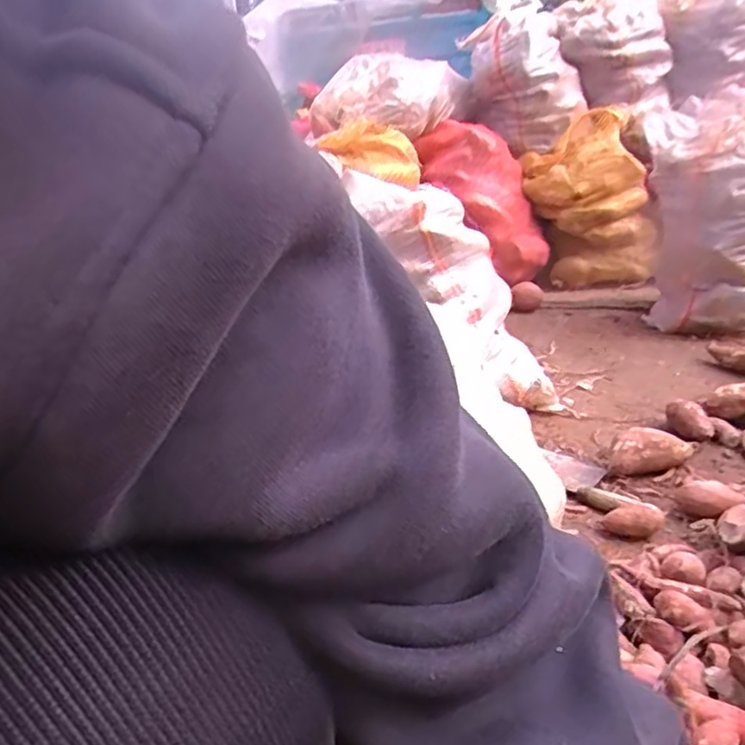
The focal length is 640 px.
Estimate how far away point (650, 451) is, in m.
0.950
